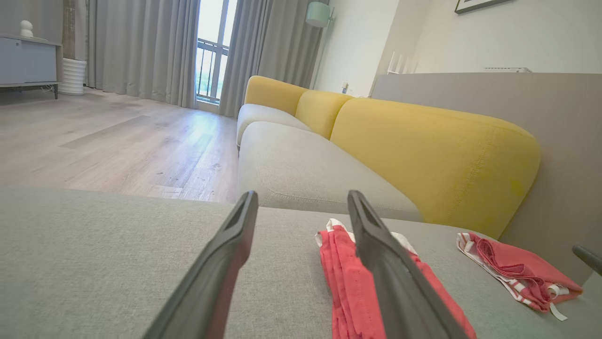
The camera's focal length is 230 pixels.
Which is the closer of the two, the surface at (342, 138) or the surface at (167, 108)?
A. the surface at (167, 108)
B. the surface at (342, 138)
B
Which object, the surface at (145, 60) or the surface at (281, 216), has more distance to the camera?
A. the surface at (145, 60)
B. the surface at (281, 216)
A
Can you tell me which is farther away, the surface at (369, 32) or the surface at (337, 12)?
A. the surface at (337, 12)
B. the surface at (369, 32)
A
